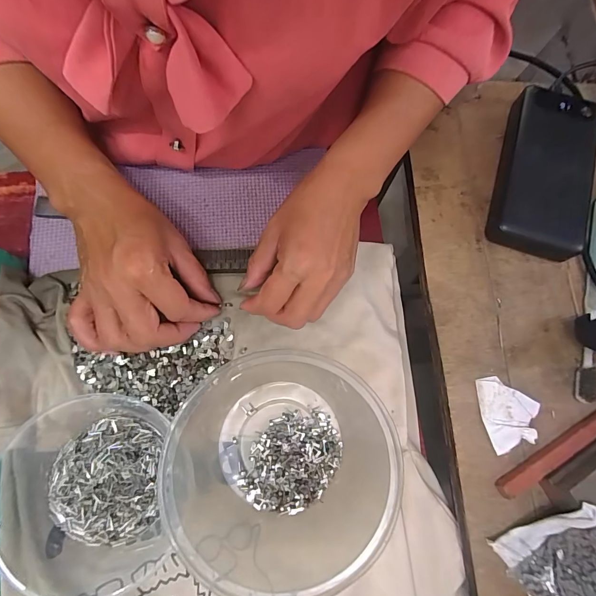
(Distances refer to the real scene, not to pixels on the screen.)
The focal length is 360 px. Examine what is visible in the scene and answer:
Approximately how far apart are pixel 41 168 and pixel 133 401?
0.609ft

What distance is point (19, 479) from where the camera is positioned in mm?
258

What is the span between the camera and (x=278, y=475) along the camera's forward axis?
280mm

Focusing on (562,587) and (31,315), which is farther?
(31,315)

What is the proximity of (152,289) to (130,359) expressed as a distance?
7.3 cm

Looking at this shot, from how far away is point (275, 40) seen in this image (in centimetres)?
19.3

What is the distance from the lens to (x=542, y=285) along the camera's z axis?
299 millimetres

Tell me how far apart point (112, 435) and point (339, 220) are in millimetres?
230

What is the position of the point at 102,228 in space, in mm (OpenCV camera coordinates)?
(-135, -48, 250)

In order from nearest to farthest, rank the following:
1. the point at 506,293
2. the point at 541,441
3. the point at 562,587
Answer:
the point at 562,587 → the point at 541,441 → the point at 506,293

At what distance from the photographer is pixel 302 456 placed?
0.282 metres

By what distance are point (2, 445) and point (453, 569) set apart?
333mm

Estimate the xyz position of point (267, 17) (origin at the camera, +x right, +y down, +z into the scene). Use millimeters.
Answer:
(-15, -143, 184)

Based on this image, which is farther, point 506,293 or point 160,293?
point 506,293

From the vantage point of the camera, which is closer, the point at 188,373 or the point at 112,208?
the point at 112,208

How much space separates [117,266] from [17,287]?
104 mm

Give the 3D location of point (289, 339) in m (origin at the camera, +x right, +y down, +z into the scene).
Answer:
(-0.007, 0.035, 0.298)

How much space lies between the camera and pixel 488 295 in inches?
11.60

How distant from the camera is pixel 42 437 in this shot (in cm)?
27.0

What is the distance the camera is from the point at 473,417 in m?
0.268

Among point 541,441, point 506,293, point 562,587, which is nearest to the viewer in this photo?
point 562,587

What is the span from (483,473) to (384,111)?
0.276m

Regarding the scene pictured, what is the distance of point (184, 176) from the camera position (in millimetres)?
338
